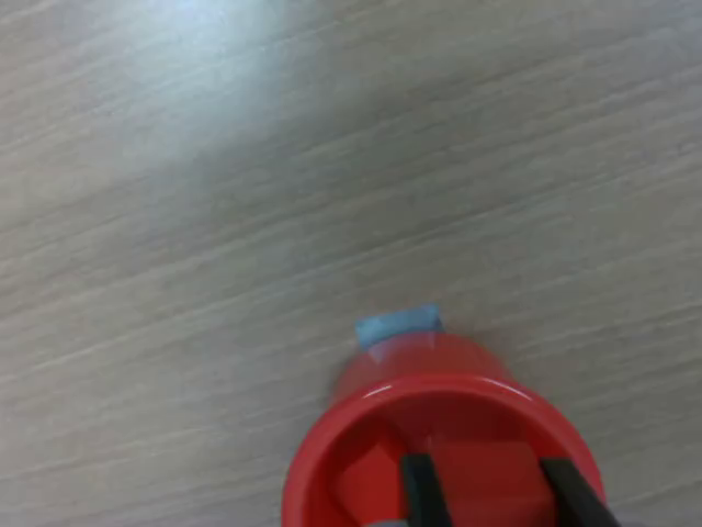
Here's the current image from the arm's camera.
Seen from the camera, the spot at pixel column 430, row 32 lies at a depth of 9.6in.
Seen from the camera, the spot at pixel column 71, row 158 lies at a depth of 10.1in.
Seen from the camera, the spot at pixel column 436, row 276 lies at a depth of 10.3in.
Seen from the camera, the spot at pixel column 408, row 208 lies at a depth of 10.1in.
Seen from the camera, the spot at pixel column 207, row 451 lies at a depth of 10.9in.
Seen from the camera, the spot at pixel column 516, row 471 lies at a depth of 6.1in.
